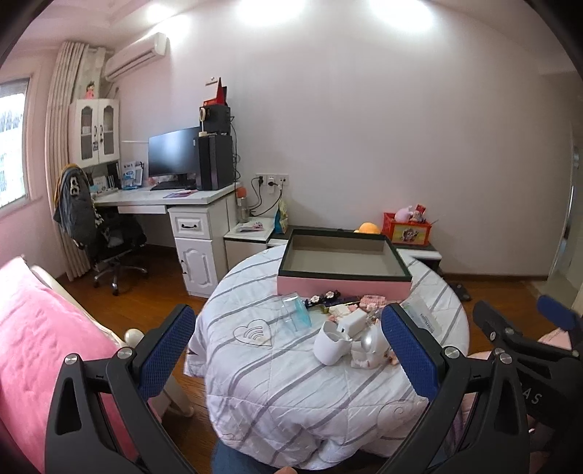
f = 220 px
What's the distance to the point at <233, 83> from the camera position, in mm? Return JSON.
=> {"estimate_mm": 1382}
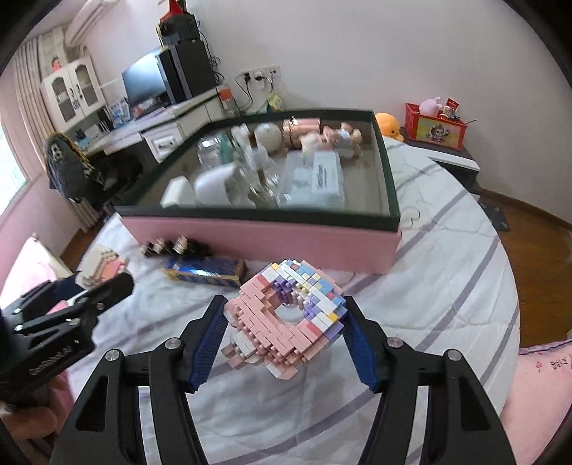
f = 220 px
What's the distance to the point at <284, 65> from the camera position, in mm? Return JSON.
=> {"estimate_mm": 960}
